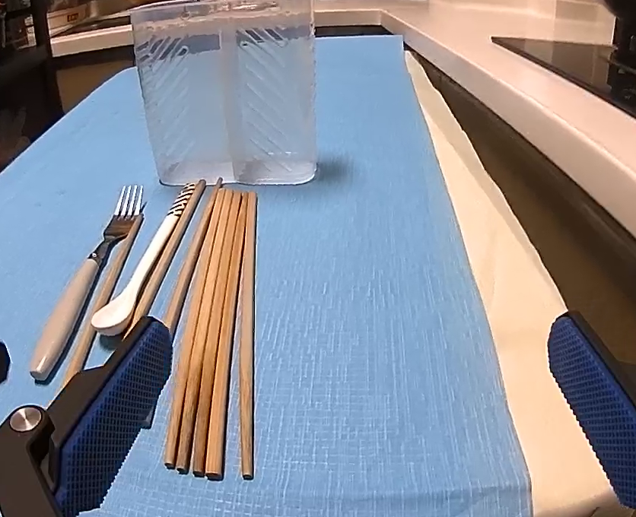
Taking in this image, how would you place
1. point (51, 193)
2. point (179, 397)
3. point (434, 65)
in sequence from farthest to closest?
point (434, 65) > point (51, 193) > point (179, 397)

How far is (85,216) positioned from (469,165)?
33.8cm

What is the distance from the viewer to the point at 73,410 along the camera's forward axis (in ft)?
0.253

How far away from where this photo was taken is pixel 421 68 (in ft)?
2.275

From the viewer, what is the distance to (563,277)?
0.877 feet

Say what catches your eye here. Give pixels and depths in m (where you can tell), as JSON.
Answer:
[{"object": "white counter", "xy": [625, 166], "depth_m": 0.264}, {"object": "stove", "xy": [620, 86], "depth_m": 0.420}, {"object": "pale handle", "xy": [85, 273], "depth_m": 0.278}, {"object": "clear two-compartment plastic holder", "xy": [227, 90]}, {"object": "white spoon", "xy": [146, 269], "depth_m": 0.286}]

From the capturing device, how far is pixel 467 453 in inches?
7.06

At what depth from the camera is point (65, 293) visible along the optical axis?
0.261 meters

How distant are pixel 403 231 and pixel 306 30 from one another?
16.3 centimetres

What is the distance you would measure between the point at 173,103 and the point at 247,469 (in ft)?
0.933

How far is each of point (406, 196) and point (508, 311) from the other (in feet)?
0.457

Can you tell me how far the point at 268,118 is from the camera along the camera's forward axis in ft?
1.163

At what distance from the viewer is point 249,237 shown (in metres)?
0.317

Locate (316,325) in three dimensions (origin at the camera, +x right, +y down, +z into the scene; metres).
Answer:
(-0.001, 0.036, 0.251)

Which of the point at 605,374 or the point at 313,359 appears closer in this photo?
the point at 605,374

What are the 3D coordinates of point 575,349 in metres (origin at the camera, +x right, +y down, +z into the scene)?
(0.059, 0.023, 0.095)

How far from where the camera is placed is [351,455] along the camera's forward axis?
0.185 m

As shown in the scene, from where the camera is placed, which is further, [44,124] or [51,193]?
[44,124]
